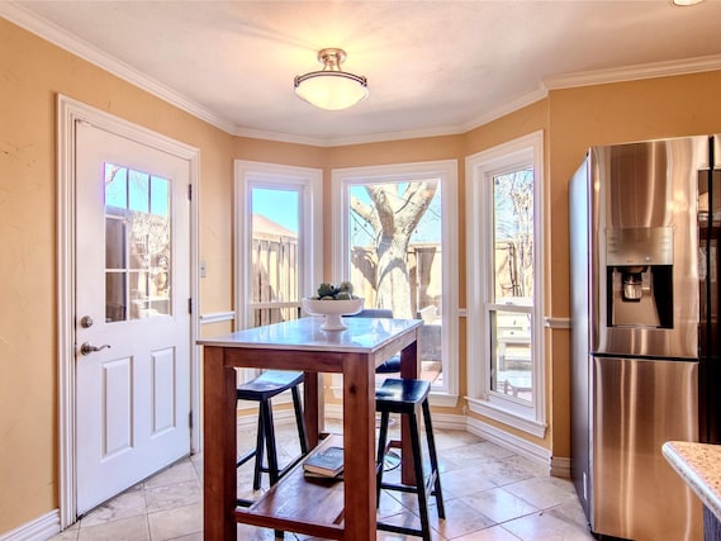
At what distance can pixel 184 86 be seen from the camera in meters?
2.85

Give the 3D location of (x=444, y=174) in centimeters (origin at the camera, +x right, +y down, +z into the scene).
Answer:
(67, -78, 370)

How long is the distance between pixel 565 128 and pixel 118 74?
2.61 m

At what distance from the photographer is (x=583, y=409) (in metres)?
2.36

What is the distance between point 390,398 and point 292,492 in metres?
0.56

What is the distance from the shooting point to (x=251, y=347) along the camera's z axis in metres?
1.70

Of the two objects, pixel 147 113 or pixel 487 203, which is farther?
pixel 487 203

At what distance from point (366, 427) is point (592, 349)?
46.8 inches

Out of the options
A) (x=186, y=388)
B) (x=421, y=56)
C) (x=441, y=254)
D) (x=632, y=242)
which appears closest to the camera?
(x=632, y=242)

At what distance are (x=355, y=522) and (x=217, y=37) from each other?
2245 millimetres

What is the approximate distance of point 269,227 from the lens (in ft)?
12.6

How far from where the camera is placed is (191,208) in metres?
3.12

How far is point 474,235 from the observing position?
11.7ft

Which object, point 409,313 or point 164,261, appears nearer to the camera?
point 164,261

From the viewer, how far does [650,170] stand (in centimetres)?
204

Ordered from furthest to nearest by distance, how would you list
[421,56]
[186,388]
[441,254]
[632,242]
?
[441,254] → [186,388] → [421,56] → [632,242]

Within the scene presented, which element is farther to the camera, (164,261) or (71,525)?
(164,261)

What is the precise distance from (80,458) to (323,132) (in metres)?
2.81

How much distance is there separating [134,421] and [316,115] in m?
2.38

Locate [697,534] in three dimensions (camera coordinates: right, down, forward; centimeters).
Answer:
(143, 112, 198)

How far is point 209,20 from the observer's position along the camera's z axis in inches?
82.5

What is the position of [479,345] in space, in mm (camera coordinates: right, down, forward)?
(918, 577, 3551)

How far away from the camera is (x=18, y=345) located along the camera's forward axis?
6.54 ft
